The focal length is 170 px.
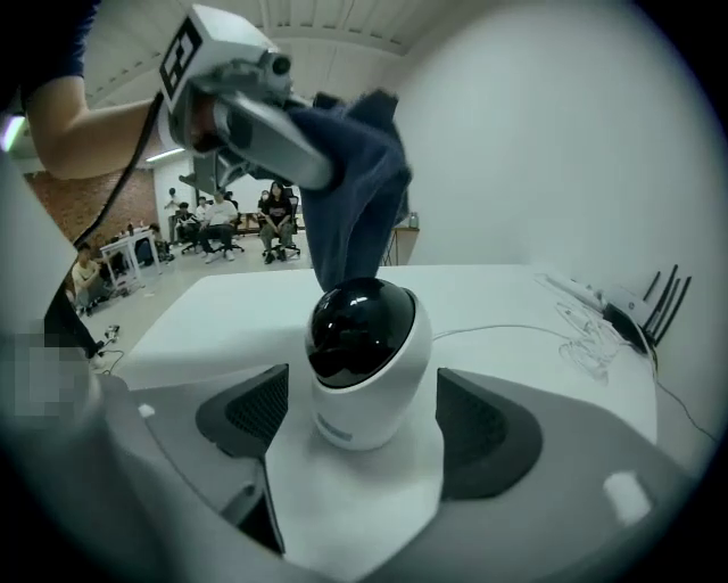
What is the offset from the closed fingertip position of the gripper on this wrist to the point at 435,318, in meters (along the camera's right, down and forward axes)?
(0.119, -0.003, 0.140)

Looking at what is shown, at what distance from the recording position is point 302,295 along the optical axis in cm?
28.8

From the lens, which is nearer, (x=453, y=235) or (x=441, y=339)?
(x=441, y=339)

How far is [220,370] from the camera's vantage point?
14.0cm

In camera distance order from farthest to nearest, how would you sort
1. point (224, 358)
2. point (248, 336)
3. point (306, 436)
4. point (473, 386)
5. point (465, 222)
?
point (465, 222), point (248, 336), point (224, 358), point (306, 436), point (473, 386)

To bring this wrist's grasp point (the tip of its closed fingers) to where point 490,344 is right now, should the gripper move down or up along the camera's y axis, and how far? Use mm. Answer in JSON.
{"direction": "down", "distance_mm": 27}

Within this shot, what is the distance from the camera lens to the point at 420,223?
1365 mm

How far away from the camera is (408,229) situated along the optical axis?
1.393m

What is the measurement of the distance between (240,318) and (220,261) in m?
3.310

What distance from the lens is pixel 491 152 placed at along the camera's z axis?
0.640 m

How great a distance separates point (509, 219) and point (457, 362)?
2.892 ft

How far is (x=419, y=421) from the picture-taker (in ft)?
0.379

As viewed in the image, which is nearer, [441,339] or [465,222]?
[441,339]

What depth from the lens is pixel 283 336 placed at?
199 mm

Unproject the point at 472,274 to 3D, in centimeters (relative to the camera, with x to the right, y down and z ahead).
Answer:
(29.8, -2.8, 41.4)

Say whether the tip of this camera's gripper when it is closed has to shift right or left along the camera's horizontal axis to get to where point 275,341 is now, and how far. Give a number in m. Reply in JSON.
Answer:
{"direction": "left", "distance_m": 0.097}

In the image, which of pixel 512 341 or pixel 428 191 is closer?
pixel 512 341

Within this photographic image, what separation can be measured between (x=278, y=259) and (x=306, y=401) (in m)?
2.893

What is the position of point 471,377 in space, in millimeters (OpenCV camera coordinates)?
(49, 41, 63)

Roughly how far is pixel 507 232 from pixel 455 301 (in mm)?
728

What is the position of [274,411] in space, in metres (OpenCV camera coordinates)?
(-0.041, 0.060, 0.066)

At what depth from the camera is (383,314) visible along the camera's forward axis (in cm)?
6.5

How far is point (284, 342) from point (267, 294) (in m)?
0.129

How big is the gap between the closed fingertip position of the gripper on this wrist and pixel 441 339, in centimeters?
15.0

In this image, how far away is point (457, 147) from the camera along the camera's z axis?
33.11 inches

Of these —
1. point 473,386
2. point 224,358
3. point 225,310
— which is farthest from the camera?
point 225,310

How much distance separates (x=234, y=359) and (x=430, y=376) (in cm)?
21.1
